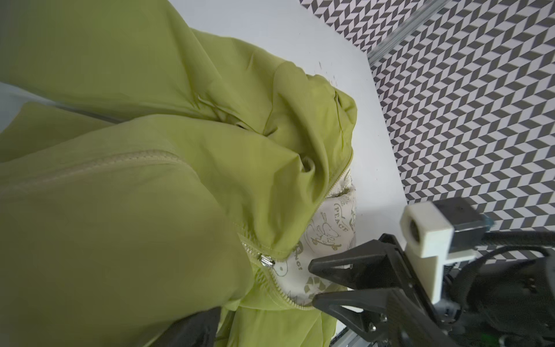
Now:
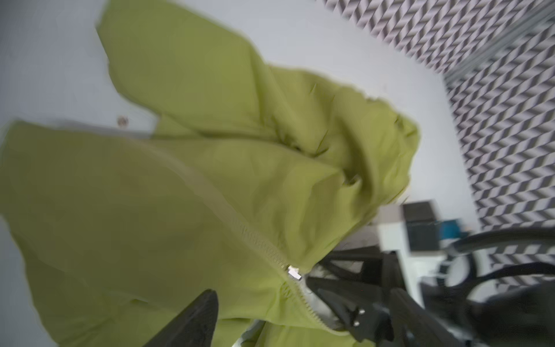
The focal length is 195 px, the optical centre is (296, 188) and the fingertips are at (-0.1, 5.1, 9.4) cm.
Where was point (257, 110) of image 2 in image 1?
[187, 87]
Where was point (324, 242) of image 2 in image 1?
[293, 228]
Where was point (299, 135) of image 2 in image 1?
[242, 115]
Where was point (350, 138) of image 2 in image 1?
[296, 118]
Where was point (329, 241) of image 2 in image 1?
[297, 228]
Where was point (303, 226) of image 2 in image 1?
[271, 215]
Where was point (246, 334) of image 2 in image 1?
[218, 333]
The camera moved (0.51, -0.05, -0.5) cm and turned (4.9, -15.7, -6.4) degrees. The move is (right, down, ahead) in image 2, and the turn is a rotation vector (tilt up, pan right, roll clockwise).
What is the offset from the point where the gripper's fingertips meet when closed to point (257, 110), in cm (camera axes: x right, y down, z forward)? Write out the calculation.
Same point in image 1: (187, 87)
Lens distortion: small
Without the rotation = (187, 87) rotated by (-4.9, 15.7, 6.4) degrees = (261, 108)
Shift in x = 261 - 257 = 4 px, too small to triangulate
Estimated depth: about 28.1 cm
Right of the camera: about -5.6 cm
Down from the camera: about -10.6 cm
From the fingertips = (right, down, depth) - fingertips = (-5.6, -10.6, 28.1) - (-0.1, 5.1, 9.4) = (-5.5, -15.7, 18.7) cm
Would closing now pinch that exact spot? no
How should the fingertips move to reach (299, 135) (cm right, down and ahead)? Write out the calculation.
Same point in image 1: (242, 115)
Lens distortion: small
Without the rotation = (242, 115) rotated by (-4.9, 15.7, 6.4) degrees = (304, 133)
Shift in x = 304 - 299 = 5 px, too small to triangulate
Estimated depth: about 27.3 cm
Right of the camera: about 0.5 cm
Down from the camera: about -7.0 cm
From the fingertips = (right, down, depth) - fingertips = (0.5, -7.0, 27.3) - (-0.1, 5.1, 9.4) = (0.6, -12.1, 17.9) cm
Would closing now pinch that exact spot? no
